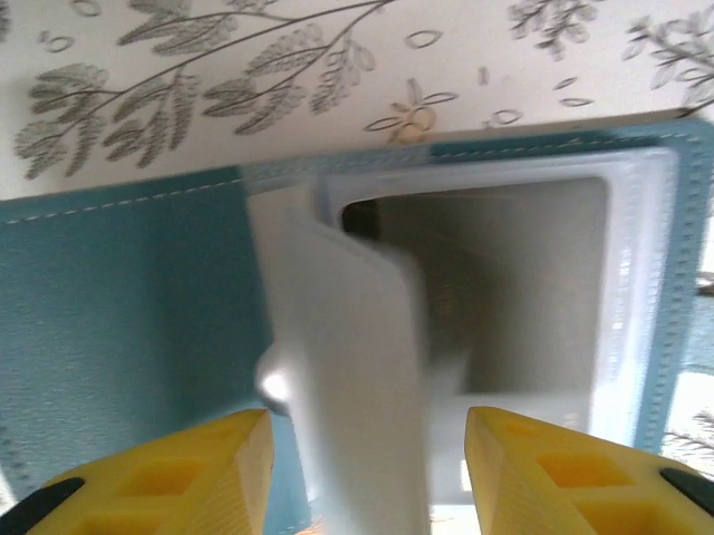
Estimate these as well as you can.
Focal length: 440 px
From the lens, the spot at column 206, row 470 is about 2.6in away.
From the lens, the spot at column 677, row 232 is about 3.7in away.
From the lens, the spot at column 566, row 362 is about 4.0in away.
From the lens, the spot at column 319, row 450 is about 4.1in away.
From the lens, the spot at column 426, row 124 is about 3.7in away.
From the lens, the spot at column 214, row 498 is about 2.4in away.
